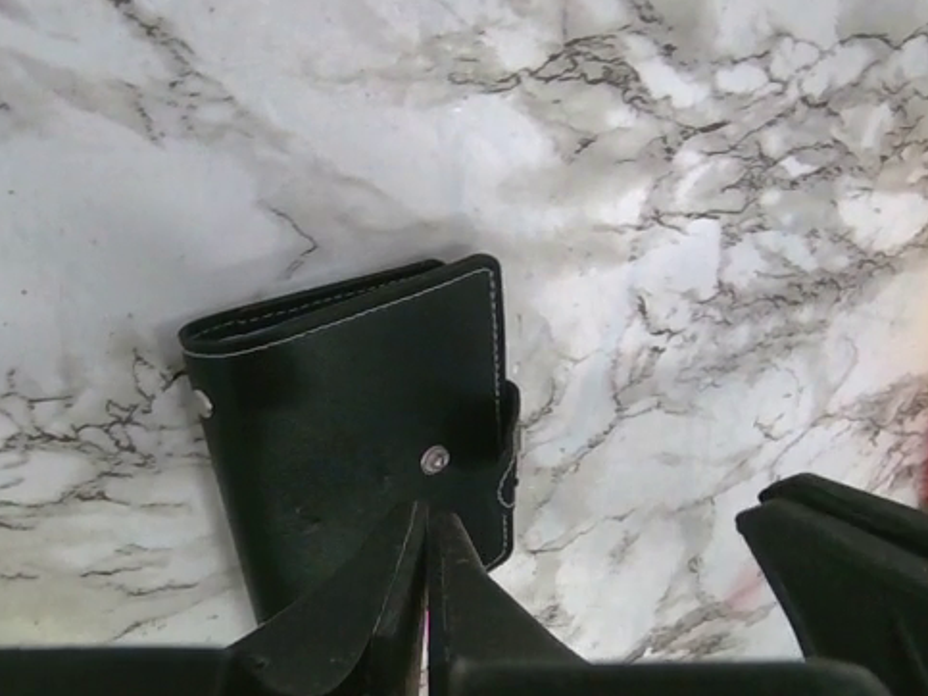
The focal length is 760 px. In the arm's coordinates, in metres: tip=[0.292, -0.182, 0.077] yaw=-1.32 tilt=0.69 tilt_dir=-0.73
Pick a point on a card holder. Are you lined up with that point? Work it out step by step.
Card holder: at (358, 398)
Where the gripper would land if it went straight down: (324, 439)
Error right in the image ~ 0.009 m
Error up in the image ~ 0.008 m
Image right, in the arm's axes = (cos(yaw), sin(yaw)) = (cos(-1.32), sin(-1.32)) = (0.248, -0.969)
Image up, in the arm's axes = (-sin(yaw), cos(yaw)) = (0.969, 0.248)
Move = error right * image right + error up * image up = 0.009 * (0.248, -0.969) + 0.008 * (0.969, 0.248) = (0.010, -0.007) m
New position = tip + move = (0.292, -0.182) + (0.010, -0.007) = (0.302, -0.189) m
Length of the move = sqrt(0.010**2 + (-0.007)**2) = 0.012 m
Lined up (within 0.02 m)? 0.012 < 0.02, so yes
